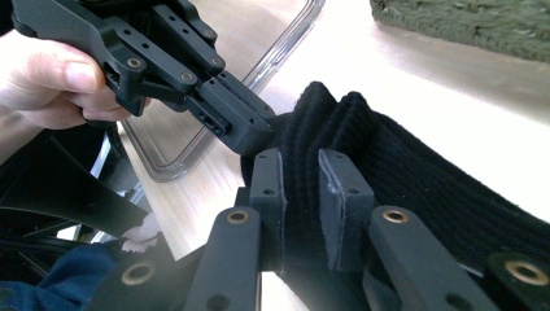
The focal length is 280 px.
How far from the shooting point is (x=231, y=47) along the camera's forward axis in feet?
0.828

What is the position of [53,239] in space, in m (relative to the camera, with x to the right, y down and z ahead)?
(-0.974, 0.374, 1.233)

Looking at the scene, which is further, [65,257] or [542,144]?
[65,257]

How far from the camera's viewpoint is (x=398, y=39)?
16.2cm

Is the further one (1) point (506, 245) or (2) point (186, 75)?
(2) point (186, 75)

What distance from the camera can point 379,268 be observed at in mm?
61

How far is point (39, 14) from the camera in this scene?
12.0 cm

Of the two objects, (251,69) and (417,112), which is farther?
(251,69)

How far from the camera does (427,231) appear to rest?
0.062 meters

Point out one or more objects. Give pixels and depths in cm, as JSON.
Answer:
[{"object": "sock", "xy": [401, 175], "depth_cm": 9.5}]

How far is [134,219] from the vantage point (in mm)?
478

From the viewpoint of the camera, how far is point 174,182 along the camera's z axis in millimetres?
214

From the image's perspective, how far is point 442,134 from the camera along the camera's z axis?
0.128 metres

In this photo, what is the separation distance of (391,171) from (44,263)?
5.134ft

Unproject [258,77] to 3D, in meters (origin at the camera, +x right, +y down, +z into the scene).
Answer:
(-0.012, -0.058, 0.213)

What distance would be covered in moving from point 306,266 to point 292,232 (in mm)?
12

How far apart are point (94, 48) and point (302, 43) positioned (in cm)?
13.4

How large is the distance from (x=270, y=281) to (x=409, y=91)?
121mm
